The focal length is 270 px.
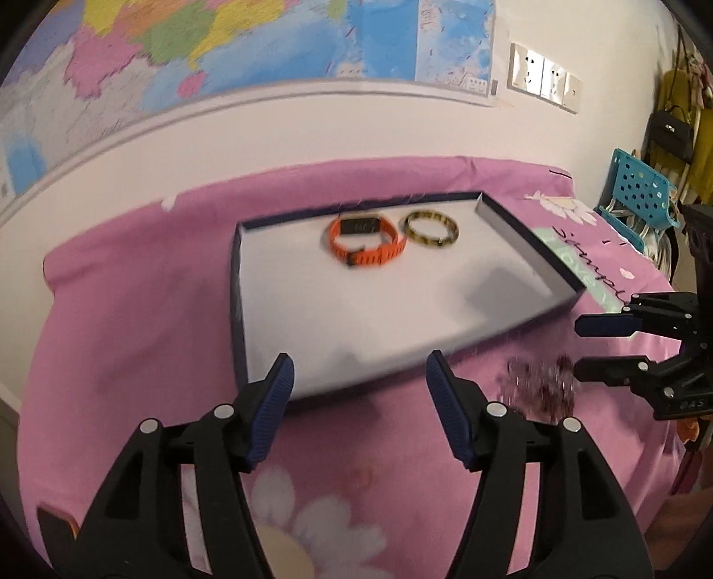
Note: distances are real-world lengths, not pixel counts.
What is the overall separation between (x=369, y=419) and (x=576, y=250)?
1.130ft

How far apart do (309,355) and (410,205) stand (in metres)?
0.204

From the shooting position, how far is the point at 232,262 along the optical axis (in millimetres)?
205

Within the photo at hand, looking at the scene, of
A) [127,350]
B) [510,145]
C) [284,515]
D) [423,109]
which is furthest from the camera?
[510,145]

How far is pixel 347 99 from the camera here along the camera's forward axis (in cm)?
27.9

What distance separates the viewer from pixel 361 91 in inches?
10.87

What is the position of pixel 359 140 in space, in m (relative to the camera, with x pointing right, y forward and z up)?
(0.002, 0.323, 0.192)

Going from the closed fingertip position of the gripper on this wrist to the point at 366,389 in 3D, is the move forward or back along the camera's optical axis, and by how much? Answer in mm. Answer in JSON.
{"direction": "forward", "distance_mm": 22}

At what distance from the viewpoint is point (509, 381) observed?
0.169 m

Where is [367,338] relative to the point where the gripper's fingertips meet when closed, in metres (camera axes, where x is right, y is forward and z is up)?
(0.006, 0.063, -0.002)

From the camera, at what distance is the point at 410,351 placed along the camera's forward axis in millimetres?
187

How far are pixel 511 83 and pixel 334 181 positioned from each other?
0.348 m

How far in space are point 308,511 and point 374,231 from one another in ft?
0.815

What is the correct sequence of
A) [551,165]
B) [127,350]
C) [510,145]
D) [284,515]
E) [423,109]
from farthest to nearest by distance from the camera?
1. [551,165]
2. [510,145]
3. [423,109]
4. [127,350]
5. [284,515]

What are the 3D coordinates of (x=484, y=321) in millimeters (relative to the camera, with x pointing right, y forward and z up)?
(103, 207, -28)

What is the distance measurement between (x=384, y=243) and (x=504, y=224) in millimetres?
155

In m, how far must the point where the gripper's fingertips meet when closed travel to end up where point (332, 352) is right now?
0.057

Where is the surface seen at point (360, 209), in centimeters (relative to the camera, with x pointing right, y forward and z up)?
(0.2, 28.0, 8.2)

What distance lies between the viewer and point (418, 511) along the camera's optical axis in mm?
112

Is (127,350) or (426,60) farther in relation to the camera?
(426,60)

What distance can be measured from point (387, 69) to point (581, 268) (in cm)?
35.2

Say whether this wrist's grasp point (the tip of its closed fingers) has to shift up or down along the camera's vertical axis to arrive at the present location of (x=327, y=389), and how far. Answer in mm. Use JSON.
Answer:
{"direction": "down", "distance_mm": 18}

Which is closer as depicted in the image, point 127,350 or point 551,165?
point 127,350

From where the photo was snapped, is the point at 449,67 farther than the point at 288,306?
Yes

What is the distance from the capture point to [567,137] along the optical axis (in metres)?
0.411

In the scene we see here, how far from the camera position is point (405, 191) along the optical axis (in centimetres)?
36.8

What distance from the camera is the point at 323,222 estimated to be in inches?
10.81
